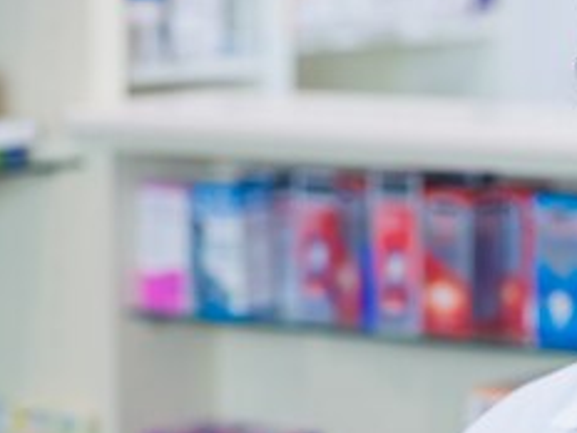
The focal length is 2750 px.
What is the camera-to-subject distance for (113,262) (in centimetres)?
419

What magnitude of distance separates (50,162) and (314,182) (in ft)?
1.48

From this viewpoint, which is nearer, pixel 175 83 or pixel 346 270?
pixel 346 270

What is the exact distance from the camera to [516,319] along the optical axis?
3815mm

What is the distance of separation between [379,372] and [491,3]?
86.7 inches

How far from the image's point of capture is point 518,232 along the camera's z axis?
3.78 m

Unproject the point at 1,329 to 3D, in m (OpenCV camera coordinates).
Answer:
(-0.45, 0.18, 4.34)

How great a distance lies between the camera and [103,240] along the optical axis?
4.19 meters

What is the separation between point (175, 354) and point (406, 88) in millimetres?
2063

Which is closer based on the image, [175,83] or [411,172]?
[411,172]

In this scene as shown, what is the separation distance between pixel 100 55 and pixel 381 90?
1988 millimetres

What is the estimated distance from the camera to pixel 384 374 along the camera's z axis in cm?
412

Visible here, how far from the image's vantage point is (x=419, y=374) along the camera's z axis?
4.08 metres

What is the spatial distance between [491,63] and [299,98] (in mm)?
1913

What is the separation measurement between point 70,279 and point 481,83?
2.22m

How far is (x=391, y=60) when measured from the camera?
6.18 metres

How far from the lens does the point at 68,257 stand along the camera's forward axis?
424 centimetres

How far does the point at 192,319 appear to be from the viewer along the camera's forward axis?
412cm

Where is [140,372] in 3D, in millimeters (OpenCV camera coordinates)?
(-226, 237, 4211)

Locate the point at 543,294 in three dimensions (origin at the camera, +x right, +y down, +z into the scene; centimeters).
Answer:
(35, 11, 373)
